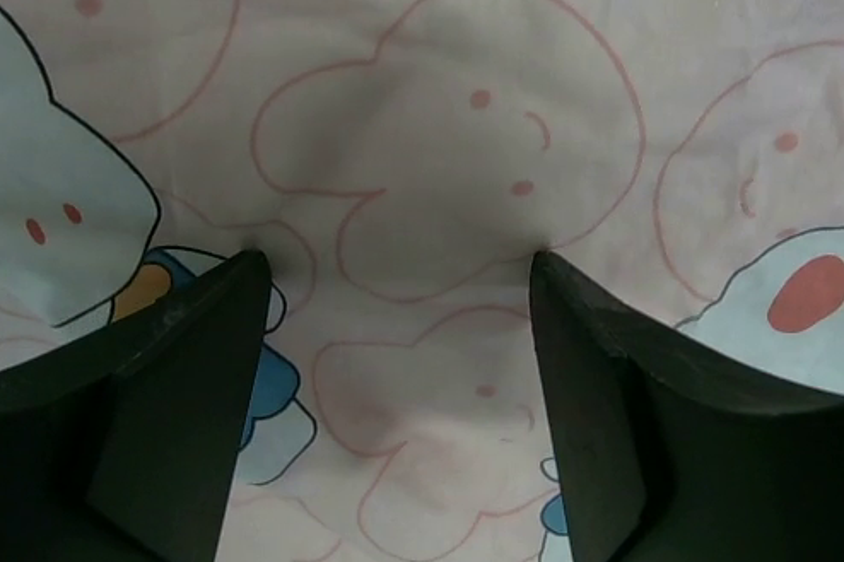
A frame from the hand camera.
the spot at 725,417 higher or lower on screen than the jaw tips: Lower.
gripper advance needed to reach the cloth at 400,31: 17 mm.
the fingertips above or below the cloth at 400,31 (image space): Below.
